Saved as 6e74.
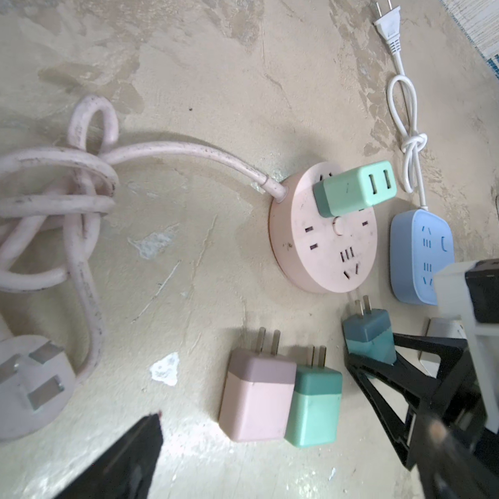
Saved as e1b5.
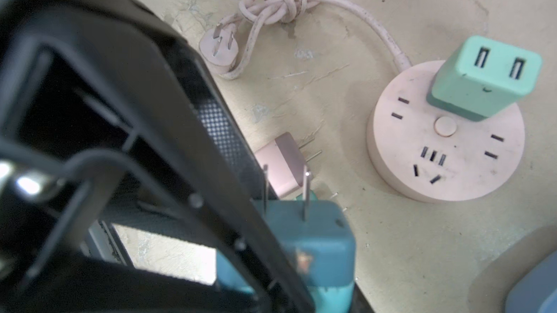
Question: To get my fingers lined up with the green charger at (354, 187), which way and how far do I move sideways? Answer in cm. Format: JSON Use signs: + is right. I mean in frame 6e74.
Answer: {"right_cm": 4.5}

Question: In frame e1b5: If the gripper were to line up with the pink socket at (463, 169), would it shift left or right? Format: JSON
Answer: {"value": "right"}

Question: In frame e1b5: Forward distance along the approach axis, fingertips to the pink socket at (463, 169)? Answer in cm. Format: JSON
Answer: {"value_cm": 8.2}

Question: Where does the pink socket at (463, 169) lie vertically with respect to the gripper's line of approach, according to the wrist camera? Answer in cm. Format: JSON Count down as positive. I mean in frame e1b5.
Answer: {"down_cm": -0.4}

